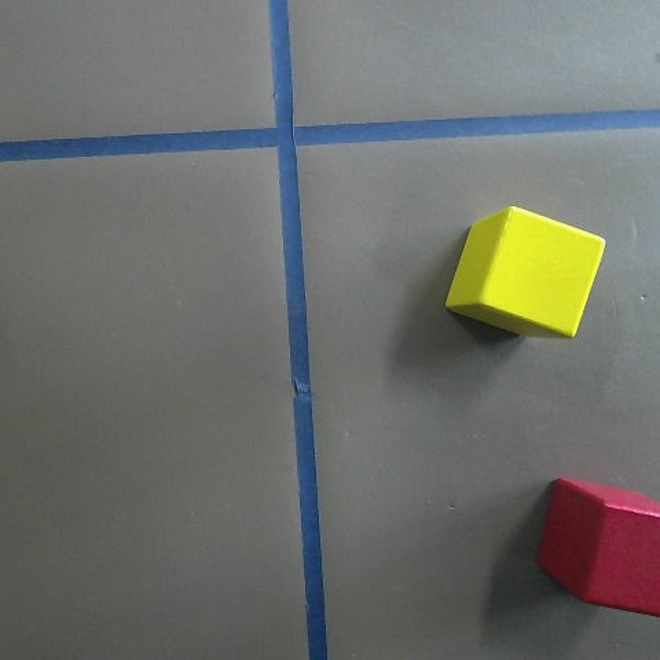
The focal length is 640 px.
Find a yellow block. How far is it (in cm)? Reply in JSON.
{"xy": [528, 267], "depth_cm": 29.4}
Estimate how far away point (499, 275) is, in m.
0.29
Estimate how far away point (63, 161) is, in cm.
33.2
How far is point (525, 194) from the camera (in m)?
0.34
